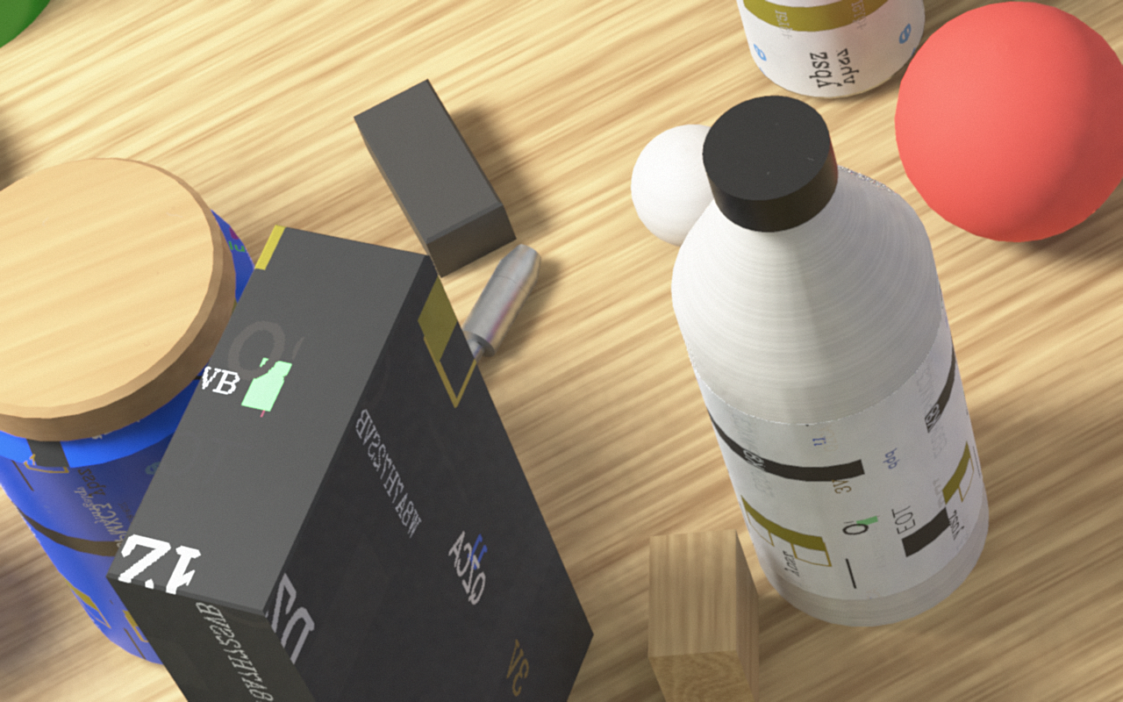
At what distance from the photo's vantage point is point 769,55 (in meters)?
1.006

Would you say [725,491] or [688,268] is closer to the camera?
[688,268]

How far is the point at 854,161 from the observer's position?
1002mm

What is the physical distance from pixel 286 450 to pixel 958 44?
26.5 cm

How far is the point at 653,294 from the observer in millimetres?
991

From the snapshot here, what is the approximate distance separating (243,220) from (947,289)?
217mm

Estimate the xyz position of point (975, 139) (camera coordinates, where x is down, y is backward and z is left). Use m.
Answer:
(-0.057, -0.926, -0.112)

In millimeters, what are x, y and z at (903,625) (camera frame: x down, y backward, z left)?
(73, -915, -91)

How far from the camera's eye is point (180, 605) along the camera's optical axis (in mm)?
753

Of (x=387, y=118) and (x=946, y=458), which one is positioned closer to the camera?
(x=946, y=458)

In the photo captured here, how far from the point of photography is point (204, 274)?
859mm

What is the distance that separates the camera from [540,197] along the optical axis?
40.13 inches

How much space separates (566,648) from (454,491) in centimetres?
10.5

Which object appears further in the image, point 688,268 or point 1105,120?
point 1105,120

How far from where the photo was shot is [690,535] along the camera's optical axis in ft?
2.959

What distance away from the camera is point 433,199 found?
1.002m

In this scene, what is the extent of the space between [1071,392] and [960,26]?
105mm

